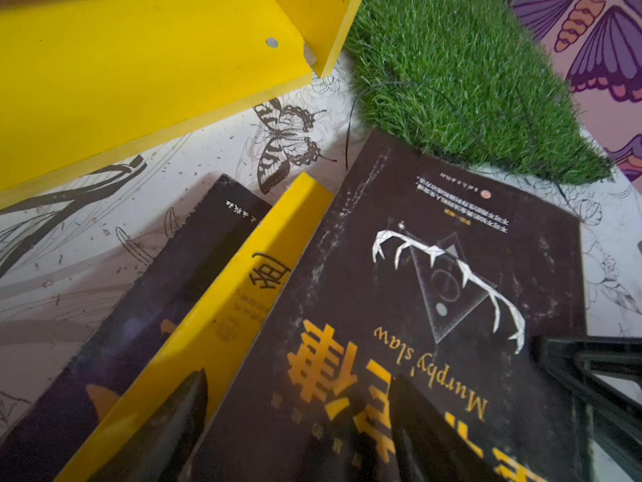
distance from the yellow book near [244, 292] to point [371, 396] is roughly 65 millimeters
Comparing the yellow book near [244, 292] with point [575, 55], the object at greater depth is point [575, 55].
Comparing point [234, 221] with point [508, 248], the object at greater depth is point [508, 248].
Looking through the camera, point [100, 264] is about 139 millimeters away.
